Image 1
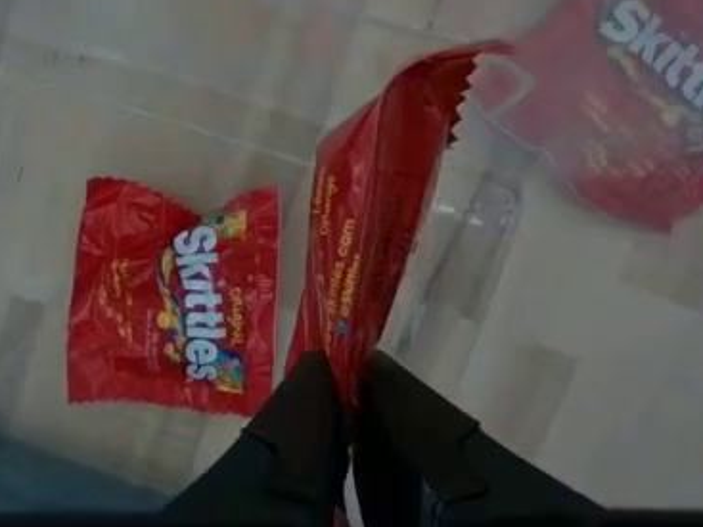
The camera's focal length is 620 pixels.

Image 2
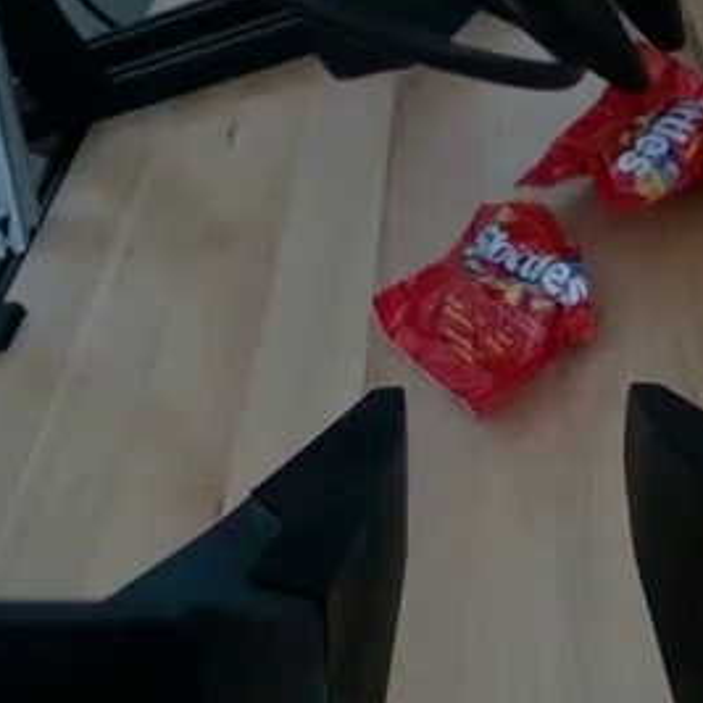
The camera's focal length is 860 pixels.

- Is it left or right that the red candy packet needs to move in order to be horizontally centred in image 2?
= left
